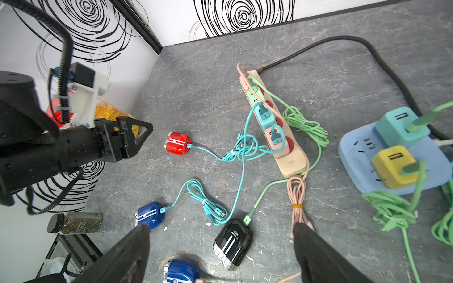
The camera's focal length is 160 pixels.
Using column numbers that increase to the right, is the column of the power strip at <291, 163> the smaller number compared with the blue power block at <148, 215>? Return JSON.

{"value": "no"}

Using the usual image convention with the origin at the top-left corner, which has a smaller row index: the blue power block at <148, 215> or the power strip? Return JSON.

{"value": "the power strip"}

To slide the blue power block at <148, 215> away from the power strip, which way do I push it, left or right, from the camera's view? Return JSON.

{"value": "left"}

Sweeping upward from the bottom border of the picture, would the power strip be reached after the blue power block at <148, 215>? Return JSON.

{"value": "yes"}

